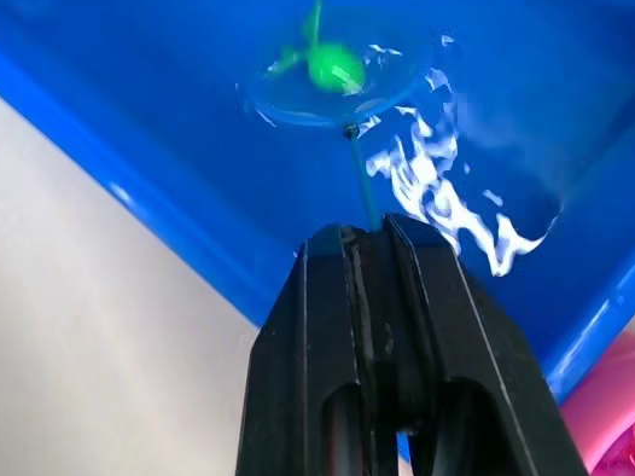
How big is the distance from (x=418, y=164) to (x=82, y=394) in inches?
6.74

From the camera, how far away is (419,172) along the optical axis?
0.17m

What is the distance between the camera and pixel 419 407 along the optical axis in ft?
0.20

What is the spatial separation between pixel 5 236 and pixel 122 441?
0.346ft

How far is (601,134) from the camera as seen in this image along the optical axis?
0.17m

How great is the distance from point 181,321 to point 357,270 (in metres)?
0.15

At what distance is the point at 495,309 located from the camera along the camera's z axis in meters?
0.06

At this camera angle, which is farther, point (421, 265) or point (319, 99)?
point (319, 99)

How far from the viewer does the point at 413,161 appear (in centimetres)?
17.0

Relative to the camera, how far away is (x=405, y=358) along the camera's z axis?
0.06m

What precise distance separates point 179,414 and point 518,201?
162 millimetres

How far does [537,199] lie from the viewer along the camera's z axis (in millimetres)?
171

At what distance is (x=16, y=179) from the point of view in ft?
0.71

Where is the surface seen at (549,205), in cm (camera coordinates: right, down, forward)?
(8.6, -1.2, 17.1)

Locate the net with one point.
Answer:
(330,85)

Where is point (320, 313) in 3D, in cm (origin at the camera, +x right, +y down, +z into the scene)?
(0.0, 1.0, 6.3)
